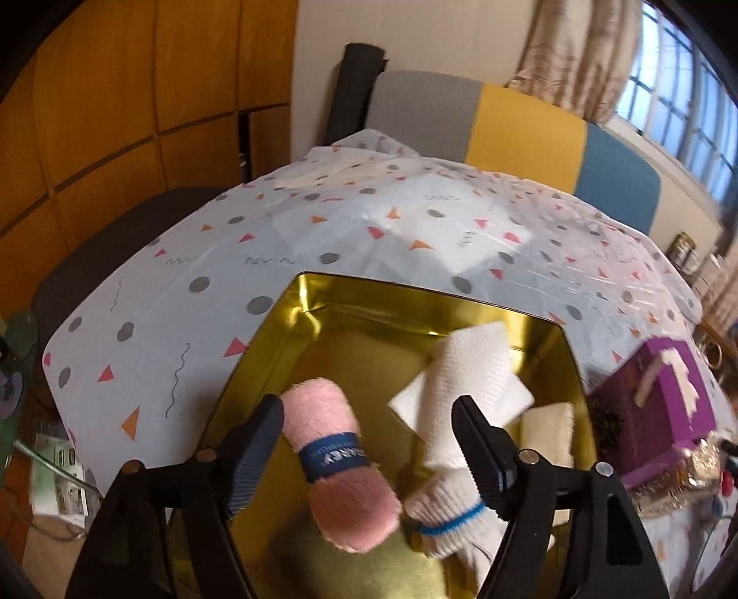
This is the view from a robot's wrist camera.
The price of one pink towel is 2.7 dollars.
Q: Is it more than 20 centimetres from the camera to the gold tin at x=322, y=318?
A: Yes
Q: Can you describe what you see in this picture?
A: Two black grippers reach over a shiny gold tray holding a pink rolled cloth and several pale cloths, on a table covered with a white patterned cloth, with a purple box to the right.
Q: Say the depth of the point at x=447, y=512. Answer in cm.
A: 13.3 centimetres
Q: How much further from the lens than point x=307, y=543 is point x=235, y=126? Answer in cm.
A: 69.7 centimetres
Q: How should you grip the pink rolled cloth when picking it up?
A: Gently, around its middle band
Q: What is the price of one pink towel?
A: 2.7 dollars
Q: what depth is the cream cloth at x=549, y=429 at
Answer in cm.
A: 18.2 centimetres
